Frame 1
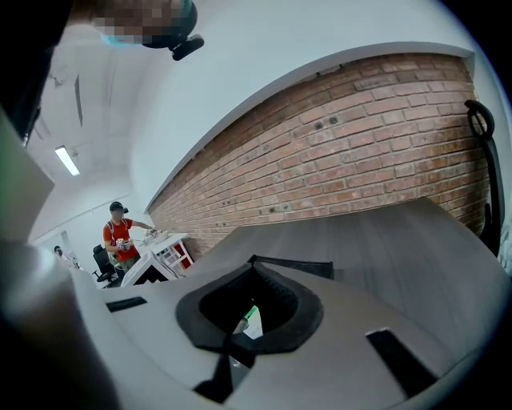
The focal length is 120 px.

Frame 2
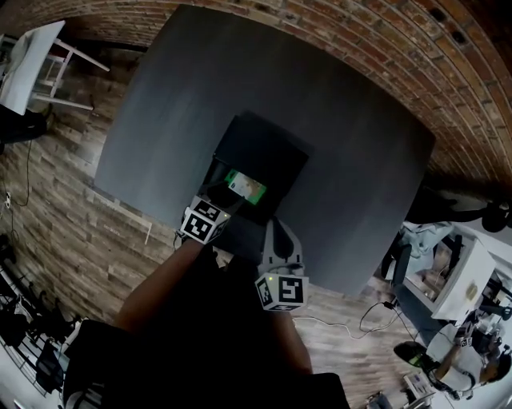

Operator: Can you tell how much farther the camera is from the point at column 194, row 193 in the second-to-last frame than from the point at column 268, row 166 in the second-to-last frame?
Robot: approximately 48 centimetres
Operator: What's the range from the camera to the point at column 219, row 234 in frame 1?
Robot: approximately 116 centimetres
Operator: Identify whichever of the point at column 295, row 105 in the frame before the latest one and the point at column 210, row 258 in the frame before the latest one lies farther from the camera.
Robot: the point at column 210, row 258 in the frame before the latest one
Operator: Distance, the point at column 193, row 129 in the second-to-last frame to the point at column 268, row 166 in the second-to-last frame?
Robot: approximately 55 centimetres
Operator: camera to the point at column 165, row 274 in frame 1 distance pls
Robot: approximately 12 centimetres
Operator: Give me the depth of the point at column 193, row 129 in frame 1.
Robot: approximately 67 centimetres
